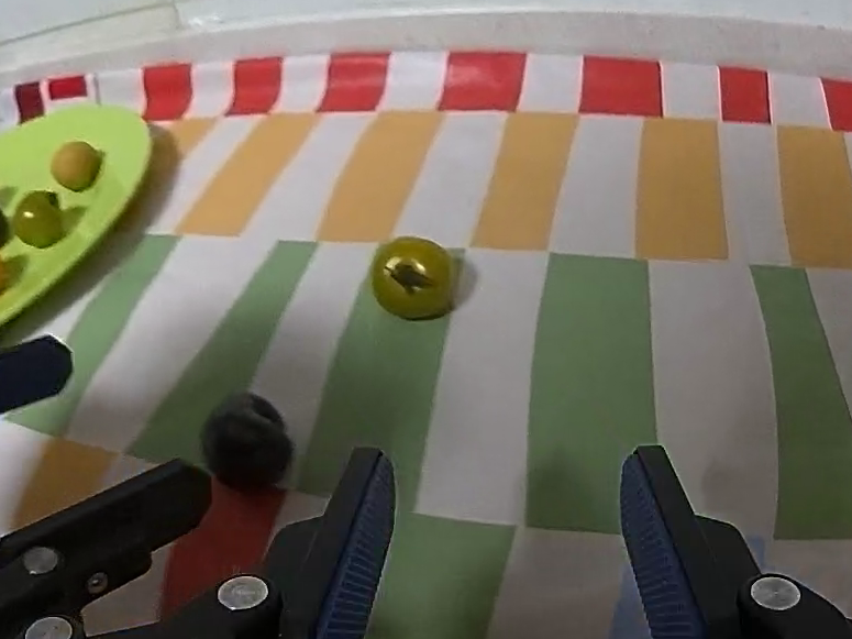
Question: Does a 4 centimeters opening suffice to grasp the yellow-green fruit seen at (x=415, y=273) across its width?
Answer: yes

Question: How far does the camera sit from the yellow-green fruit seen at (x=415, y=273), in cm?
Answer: Maybe 22.6 centimeters.

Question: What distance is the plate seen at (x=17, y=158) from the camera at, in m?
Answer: 0.345 meters or so.

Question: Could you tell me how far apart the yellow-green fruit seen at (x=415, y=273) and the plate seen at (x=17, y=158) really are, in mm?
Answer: Looks like 316 millimeters.

